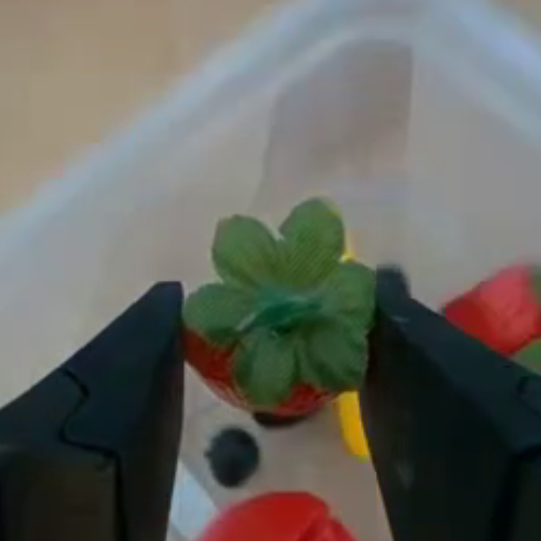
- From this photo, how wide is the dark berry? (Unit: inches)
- Something like 0.5 in.
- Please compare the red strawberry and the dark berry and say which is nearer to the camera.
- Should be the red strawberry.
